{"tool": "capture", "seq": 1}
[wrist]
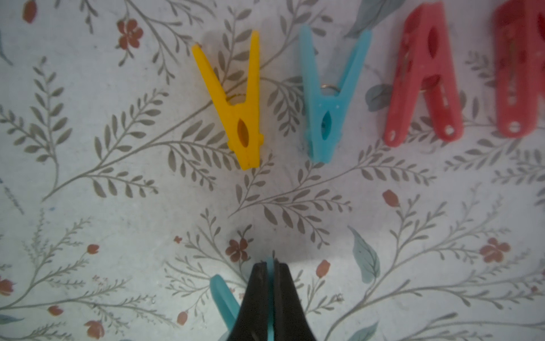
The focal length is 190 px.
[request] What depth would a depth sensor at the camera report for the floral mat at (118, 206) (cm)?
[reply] 10.2 cm
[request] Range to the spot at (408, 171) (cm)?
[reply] 9.8 cm
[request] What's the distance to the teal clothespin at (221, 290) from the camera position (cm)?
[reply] 9.5 cm
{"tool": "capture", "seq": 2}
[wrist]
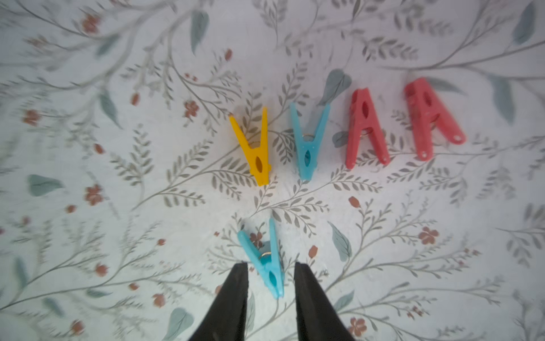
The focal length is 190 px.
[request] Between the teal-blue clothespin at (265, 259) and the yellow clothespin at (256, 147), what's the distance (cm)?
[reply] 8.5 cm
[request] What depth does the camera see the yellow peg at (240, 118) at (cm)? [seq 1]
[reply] 8.4 cm
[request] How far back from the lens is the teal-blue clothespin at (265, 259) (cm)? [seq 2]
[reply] 15.4 cm
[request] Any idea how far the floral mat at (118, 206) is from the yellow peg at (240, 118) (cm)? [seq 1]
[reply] 8.1 cm
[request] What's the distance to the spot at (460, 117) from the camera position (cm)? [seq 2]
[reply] 14.9 cm
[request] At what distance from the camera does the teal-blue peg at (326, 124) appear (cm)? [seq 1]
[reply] 8.7 cm
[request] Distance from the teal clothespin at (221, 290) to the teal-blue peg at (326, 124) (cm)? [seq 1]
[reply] 9.1 cm
